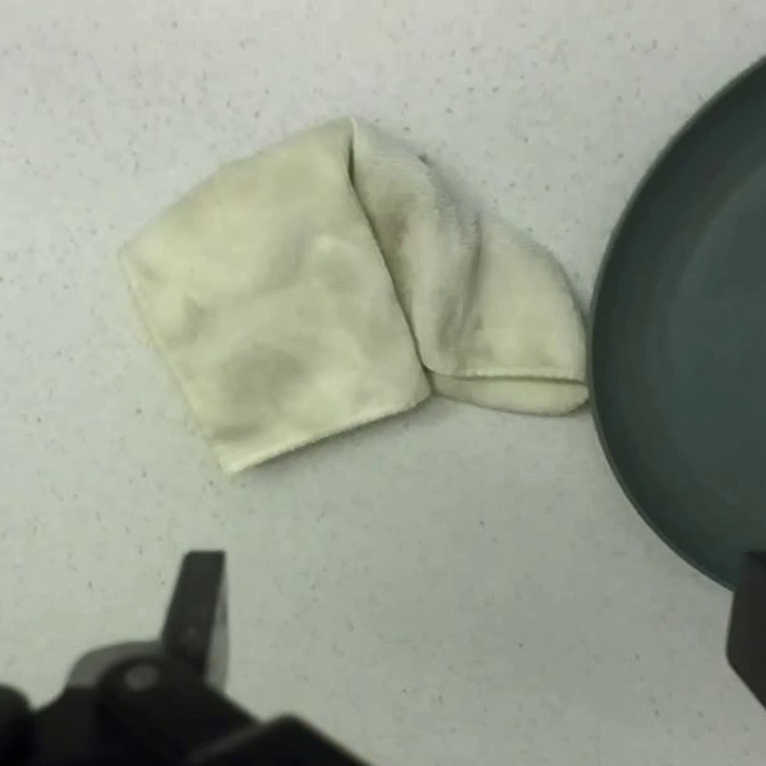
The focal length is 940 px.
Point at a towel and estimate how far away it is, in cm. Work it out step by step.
Location: (337, 295)
Edges: (144, 321), (543, 250)
Span in the image = √((543 - 144)² + (321 - 250)²) = 405 px
Actual span ≈ 17.9 cm
Depth = focal length × actual span / span in the image = 940 × 17.9 / 405 = 41.5 cm
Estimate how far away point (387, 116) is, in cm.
41.0
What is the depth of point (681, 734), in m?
0.484
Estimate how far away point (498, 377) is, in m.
0.432
